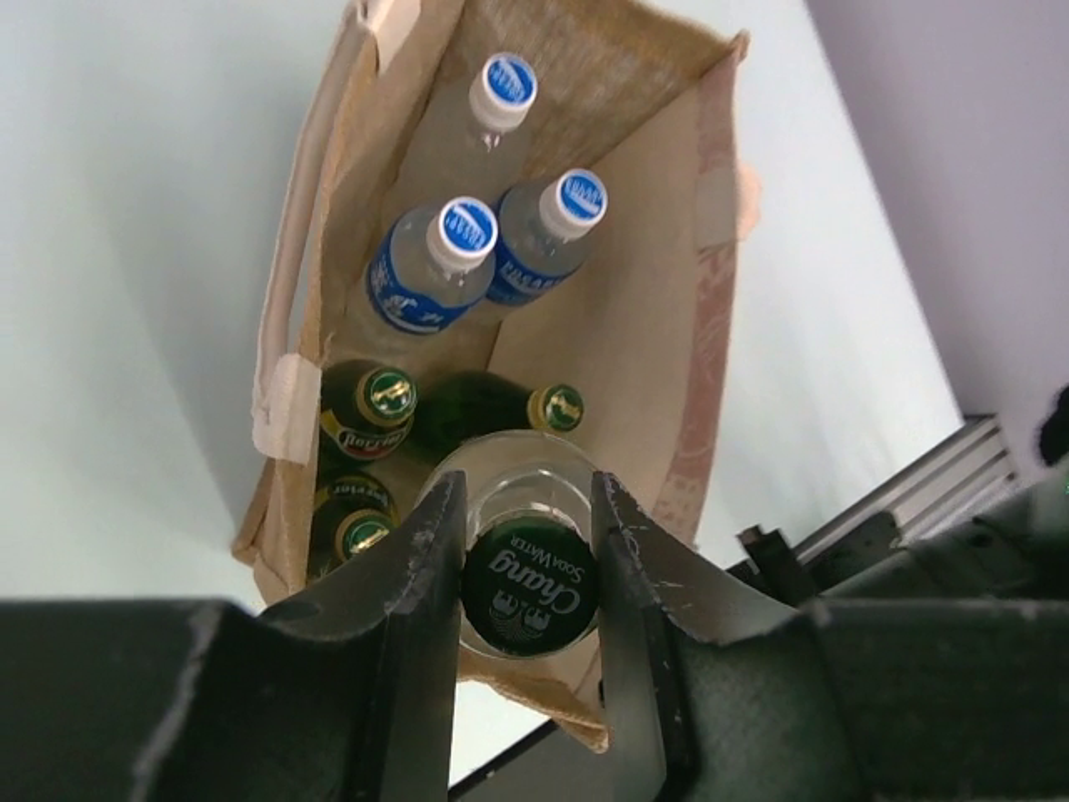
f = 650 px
- the cap at (503, 92) physical width: 2.9cm
- closer to viewer the green bottle at (470, 405) vs the blue-labelled bottle at (428, 274): the blue-labelled bottle
